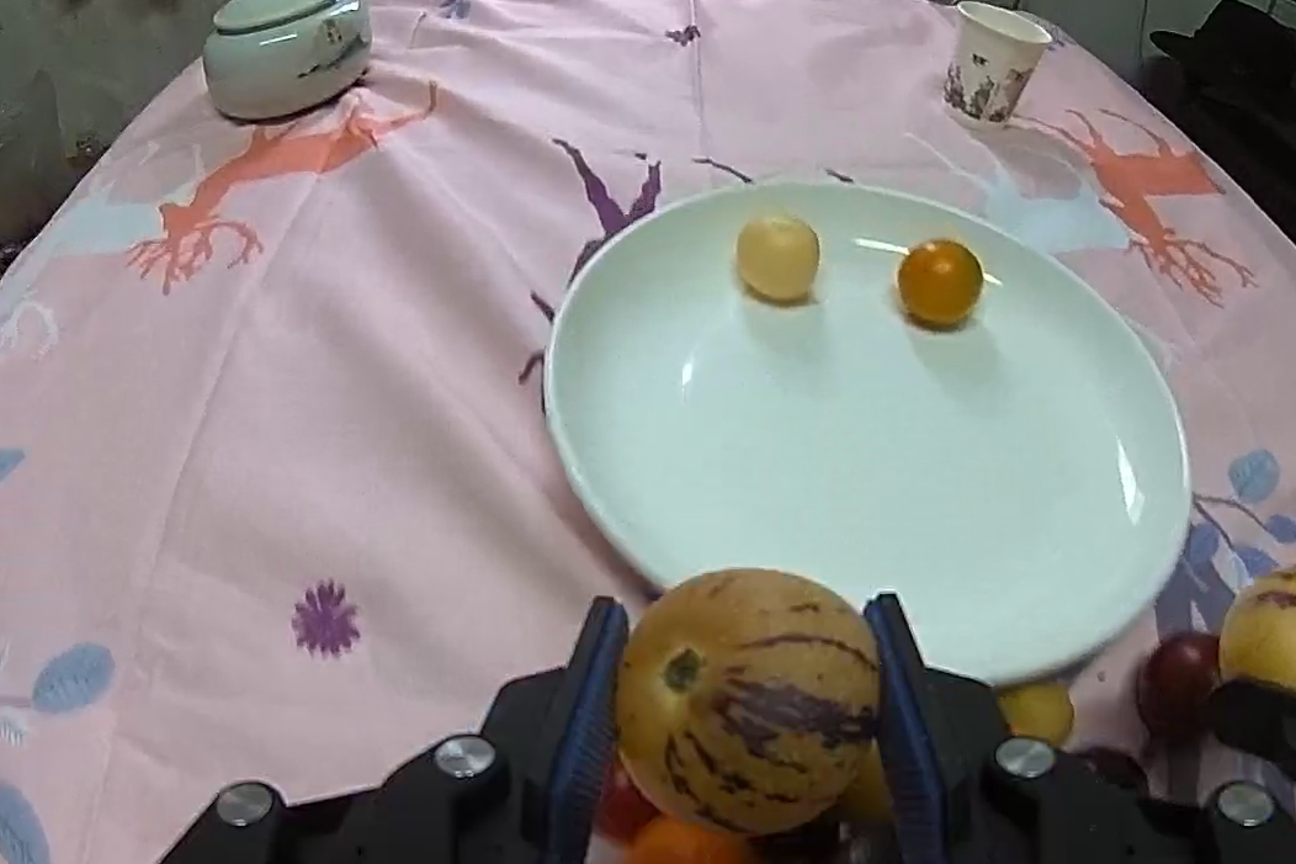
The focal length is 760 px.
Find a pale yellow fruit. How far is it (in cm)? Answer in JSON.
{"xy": [777, 258], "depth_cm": 32.1}
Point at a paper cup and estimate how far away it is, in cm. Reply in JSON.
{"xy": [998, 64], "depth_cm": 46.6}
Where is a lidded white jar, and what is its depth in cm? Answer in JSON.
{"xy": [287, 47], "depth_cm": 41.0}
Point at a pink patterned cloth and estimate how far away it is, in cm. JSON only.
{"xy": [248, 377], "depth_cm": 28.1}
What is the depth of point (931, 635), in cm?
23.7
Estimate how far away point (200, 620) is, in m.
0.21
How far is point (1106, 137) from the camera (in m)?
0.52
